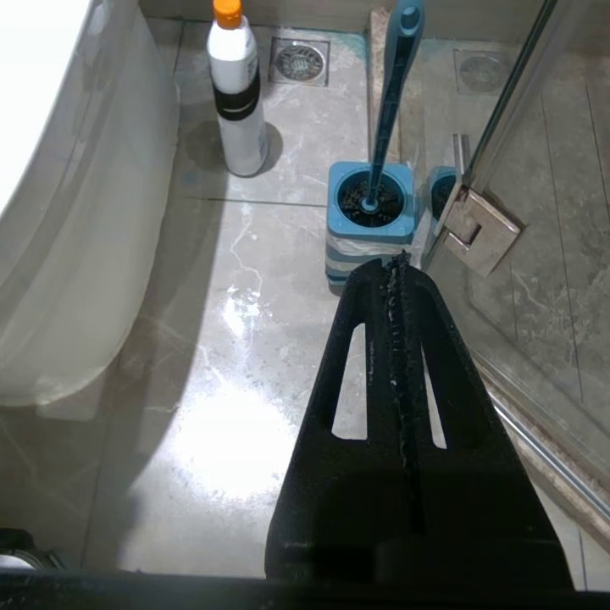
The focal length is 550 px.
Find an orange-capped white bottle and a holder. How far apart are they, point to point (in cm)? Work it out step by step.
Orange-capped white bottle: at (236, 93), depth ≈ 68.0 cm
Holder: at (369, 219), depth ≈ 63.8 cm
Gap across the image ≈ 23.2 cm
Depth gap = 68.0 - 63.8 = 4.2 cm
Distance = √(gap across the image² + depth gap²) = √(23.2² + 4.2²) = 23.6 cm
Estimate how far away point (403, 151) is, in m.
0.813
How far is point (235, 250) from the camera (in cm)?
78.9
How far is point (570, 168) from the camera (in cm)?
37.1
